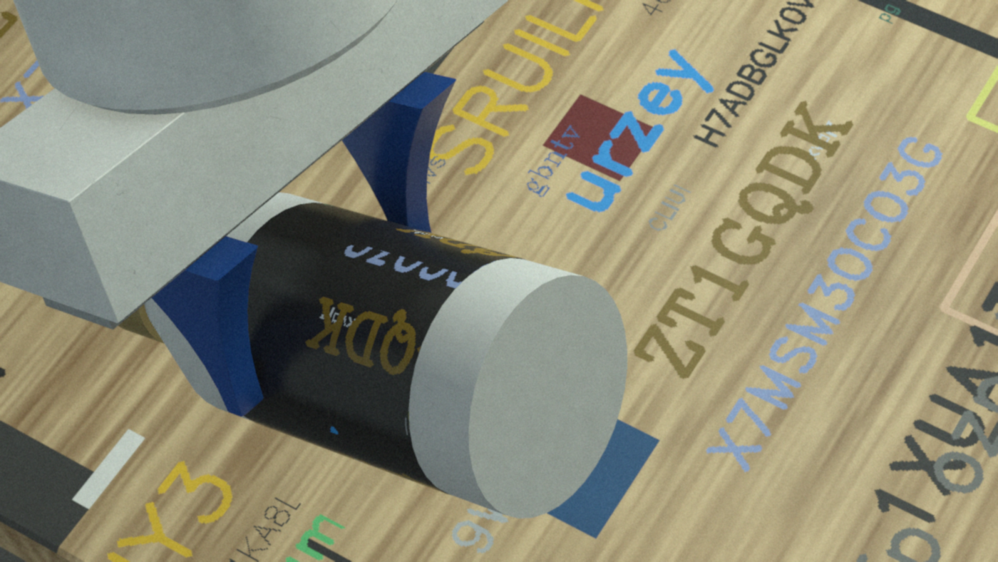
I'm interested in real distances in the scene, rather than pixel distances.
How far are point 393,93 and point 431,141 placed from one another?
1.02 inches

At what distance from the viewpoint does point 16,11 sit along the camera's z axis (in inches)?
39.15

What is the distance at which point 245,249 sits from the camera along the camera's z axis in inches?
16.90

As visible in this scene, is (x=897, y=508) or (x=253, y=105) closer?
(x=253, y=105)

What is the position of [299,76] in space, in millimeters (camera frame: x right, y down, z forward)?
(-35, -36, 407)

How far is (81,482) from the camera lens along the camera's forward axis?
0.861 meters

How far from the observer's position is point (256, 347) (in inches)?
18.05

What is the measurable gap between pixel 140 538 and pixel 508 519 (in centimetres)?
13.6

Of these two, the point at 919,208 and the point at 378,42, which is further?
the point at 919,208

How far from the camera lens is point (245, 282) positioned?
436mm

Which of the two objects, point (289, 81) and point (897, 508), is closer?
point (289, 81)

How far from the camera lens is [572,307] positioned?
44.1cm

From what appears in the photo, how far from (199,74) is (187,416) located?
1.605 ft

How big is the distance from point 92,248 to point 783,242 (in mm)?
549

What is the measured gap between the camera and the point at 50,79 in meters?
0.420

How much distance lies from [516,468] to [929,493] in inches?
17.42

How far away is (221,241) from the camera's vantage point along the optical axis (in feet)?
1.422

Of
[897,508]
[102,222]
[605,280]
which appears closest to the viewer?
[102,222]

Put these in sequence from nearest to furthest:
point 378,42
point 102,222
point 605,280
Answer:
point 102,222, point 378,42, point 605,280

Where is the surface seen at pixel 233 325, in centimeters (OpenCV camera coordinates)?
(-5.1, 0.9, 44.4)

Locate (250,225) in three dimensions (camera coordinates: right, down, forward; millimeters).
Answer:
(-51, -11, 471)

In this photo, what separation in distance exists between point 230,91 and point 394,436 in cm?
7.8

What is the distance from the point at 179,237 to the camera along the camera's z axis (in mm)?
415
